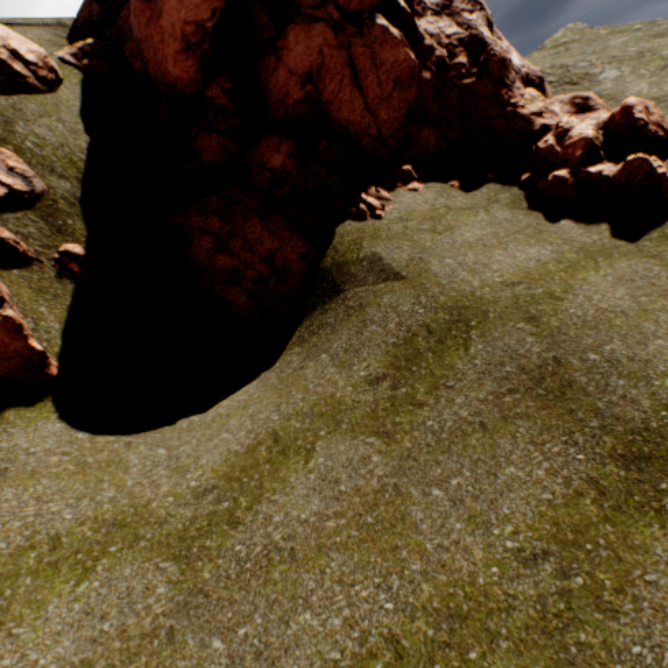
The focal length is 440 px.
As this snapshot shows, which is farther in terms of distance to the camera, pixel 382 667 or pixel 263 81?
pixel 263 81

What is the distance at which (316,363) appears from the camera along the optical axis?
25.5ft

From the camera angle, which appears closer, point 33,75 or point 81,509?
point 81,509

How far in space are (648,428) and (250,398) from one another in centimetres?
614

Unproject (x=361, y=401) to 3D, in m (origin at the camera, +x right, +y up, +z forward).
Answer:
(0.46, -1.06, 6.75)

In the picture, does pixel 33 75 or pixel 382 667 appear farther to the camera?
pixel 33 75

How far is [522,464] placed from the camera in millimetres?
5452

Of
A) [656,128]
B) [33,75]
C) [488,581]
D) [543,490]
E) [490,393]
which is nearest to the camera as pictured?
[488,581]

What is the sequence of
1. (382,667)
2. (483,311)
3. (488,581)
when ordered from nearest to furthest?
1. (382,667)
2. (488,581)
3. (483,311)

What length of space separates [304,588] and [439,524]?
1.75 metres

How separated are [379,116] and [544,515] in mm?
9969

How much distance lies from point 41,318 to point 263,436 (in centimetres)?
489

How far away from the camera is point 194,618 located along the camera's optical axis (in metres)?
5.03

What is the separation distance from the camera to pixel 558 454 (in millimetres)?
5428

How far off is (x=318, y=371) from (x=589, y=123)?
933 cm

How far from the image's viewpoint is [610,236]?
8.36m

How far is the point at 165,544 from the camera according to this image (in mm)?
5767

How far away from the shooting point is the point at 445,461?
5755mm

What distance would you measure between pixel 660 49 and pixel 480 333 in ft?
120

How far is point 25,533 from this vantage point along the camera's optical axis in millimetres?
6031

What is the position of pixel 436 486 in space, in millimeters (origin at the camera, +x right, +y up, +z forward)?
(1364, -1996, 5559)

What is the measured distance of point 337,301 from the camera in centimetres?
873

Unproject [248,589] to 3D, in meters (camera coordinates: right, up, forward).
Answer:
(-0.97, -3.00, 5.14)
